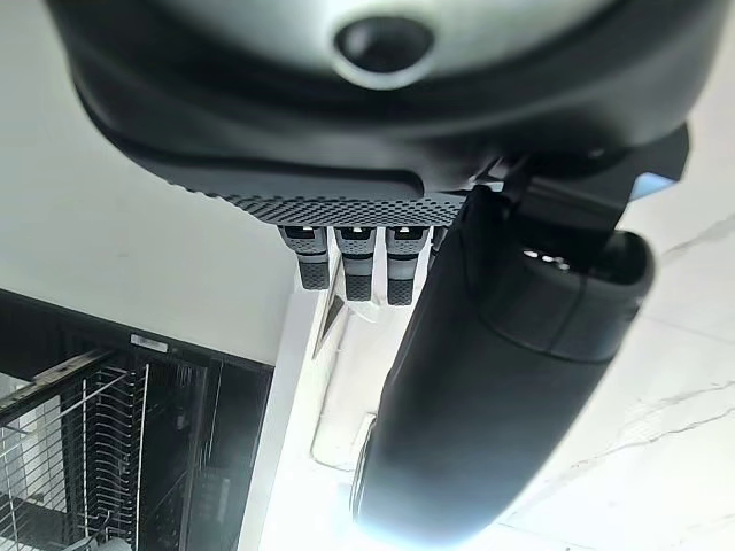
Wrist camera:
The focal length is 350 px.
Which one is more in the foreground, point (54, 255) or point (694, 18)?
point (694, 18)
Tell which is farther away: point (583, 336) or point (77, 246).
point (77, 246)
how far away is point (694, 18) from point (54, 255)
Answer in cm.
66.9
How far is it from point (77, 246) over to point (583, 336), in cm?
62.9
